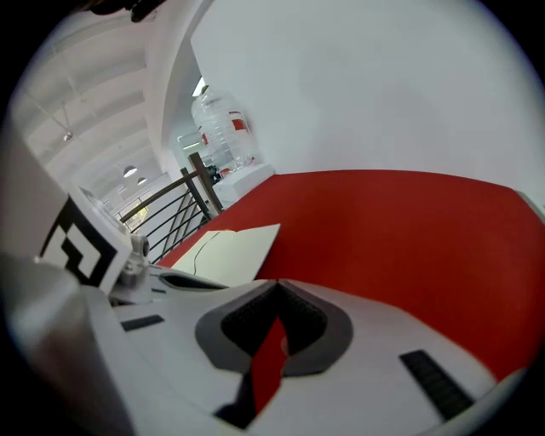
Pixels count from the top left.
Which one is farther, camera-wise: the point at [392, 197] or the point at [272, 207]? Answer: the point at [272, 207]
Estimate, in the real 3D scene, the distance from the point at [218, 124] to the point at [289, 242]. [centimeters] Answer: ~64.3 centimeters
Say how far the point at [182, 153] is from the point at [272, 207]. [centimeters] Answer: ~437.6 centimeters
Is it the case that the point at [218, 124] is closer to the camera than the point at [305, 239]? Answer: no
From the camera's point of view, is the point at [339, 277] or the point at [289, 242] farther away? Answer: the point at [289, 242]
